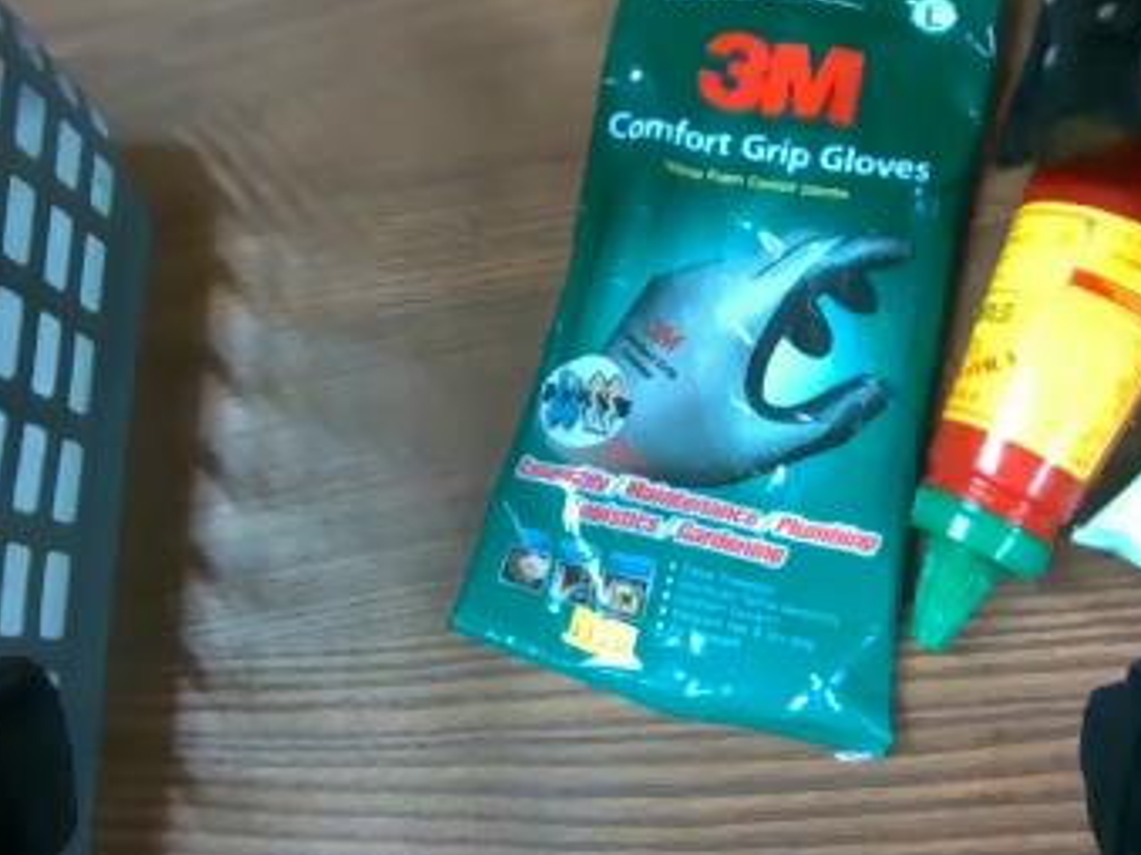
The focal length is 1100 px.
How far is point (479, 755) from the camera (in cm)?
35.3
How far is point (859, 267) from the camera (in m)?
0.364
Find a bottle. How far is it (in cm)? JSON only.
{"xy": [1135, 210], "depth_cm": 30.0}
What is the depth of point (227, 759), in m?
0.367
